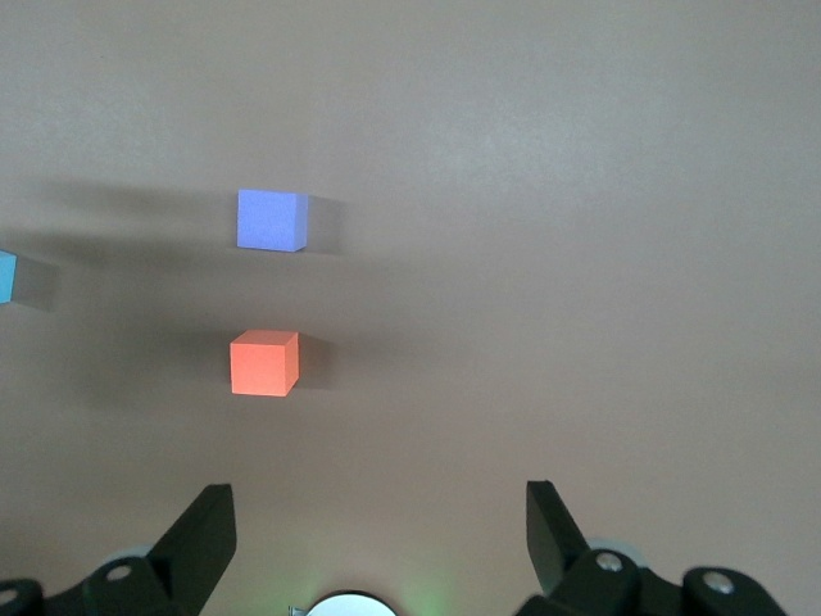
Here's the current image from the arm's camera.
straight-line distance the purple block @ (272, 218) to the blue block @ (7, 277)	35 cm
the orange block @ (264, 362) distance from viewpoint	55 cm
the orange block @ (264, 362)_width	8 cm
